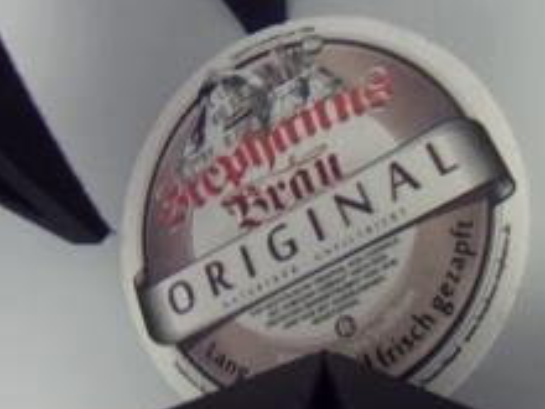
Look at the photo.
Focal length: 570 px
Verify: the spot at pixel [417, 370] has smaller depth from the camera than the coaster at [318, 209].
Yes.

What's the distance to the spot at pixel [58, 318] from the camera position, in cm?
~15.5 cm.

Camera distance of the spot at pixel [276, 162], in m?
~0.157 m.

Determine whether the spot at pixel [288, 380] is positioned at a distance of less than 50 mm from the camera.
No.

